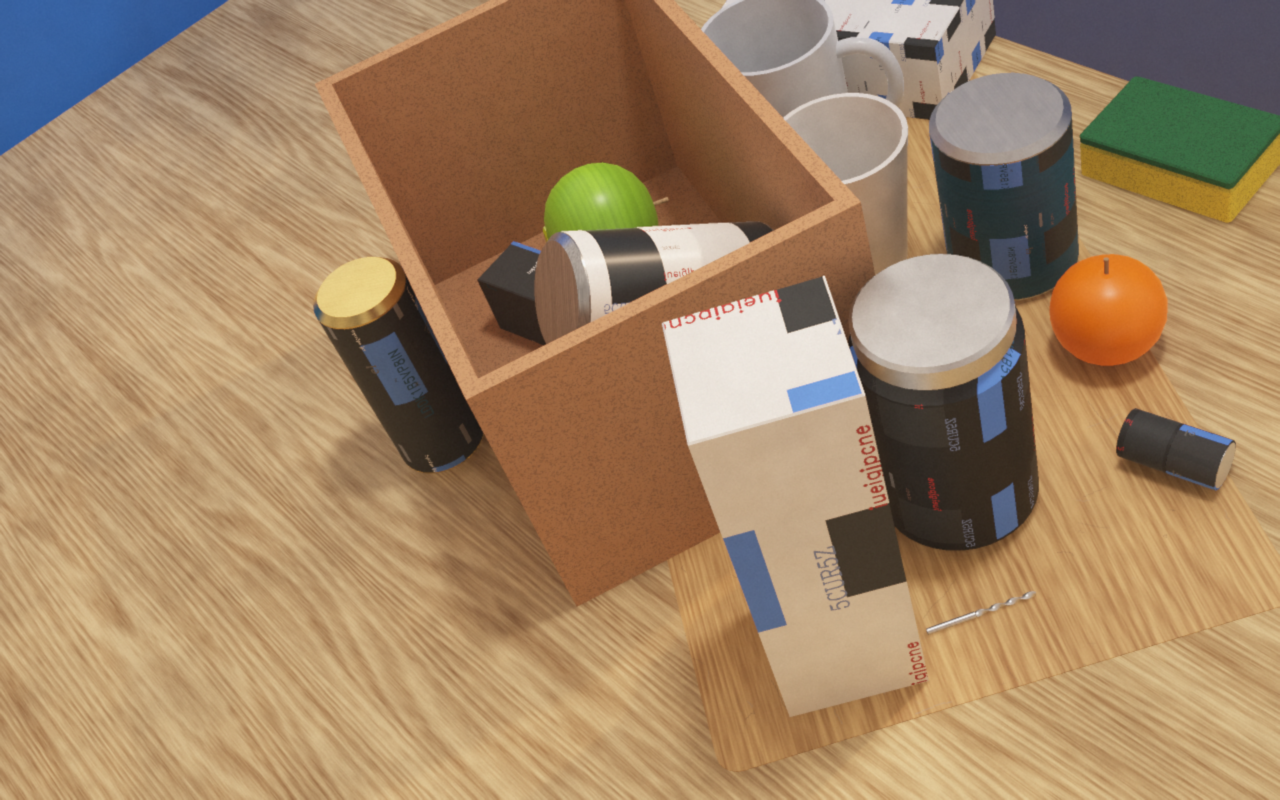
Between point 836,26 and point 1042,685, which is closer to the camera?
point 1042,685

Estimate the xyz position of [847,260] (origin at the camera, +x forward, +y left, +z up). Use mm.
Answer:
(677, -97, 66)

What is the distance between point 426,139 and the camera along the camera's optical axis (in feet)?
2.91

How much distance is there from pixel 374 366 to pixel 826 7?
14.06 inches

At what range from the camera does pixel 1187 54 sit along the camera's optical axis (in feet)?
3.93

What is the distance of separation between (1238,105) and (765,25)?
0.953 ft

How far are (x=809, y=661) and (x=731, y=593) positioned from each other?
3.75 inches

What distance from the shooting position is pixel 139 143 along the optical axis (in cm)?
118.4

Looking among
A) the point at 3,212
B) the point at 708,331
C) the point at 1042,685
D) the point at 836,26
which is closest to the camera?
the point at 708,331

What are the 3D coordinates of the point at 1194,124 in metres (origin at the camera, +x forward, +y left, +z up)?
(0.832, -0.320, 0.159)

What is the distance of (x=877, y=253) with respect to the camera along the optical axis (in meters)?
0.83

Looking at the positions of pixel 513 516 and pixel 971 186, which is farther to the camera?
pixel 513 516

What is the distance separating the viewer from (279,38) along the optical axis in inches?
48.68

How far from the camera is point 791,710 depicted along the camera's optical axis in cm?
68.2

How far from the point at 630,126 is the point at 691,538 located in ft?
1.02

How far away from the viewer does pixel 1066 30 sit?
1286mm

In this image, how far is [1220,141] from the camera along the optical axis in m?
0.82
